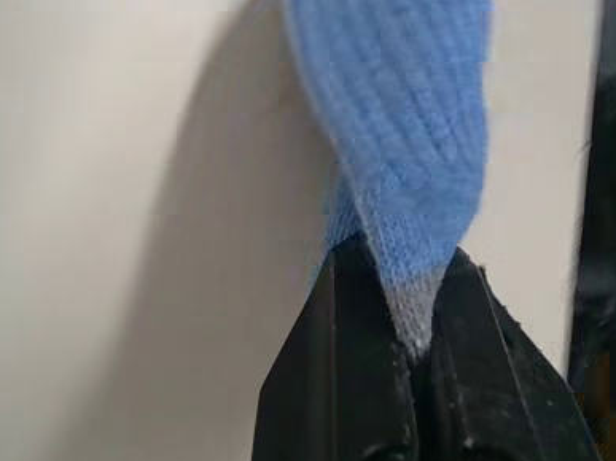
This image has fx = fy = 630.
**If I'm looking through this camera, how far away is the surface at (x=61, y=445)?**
Depth: 3.5 in.

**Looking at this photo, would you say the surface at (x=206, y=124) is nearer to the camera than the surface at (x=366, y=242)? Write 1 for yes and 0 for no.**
0

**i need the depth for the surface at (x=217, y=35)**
4.3 in from the camera.

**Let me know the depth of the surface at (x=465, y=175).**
That's 3.0 in.

